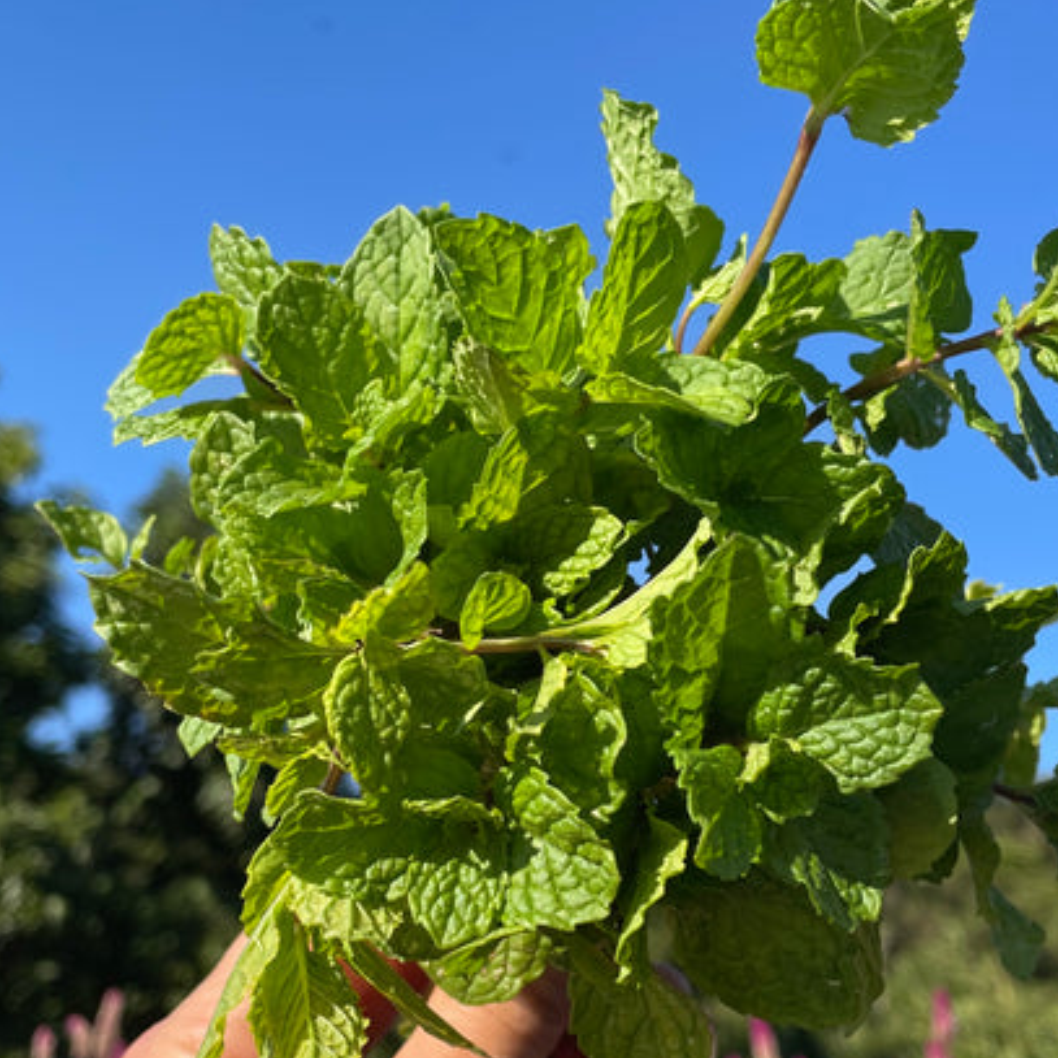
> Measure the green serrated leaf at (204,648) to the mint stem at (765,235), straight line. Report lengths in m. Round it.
I'd say 0.14 m.
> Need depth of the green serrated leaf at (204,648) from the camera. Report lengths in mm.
Roughly 352 mm.
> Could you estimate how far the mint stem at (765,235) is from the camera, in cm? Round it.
Somewhere near 38 cm.
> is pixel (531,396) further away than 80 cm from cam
no
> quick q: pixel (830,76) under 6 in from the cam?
no
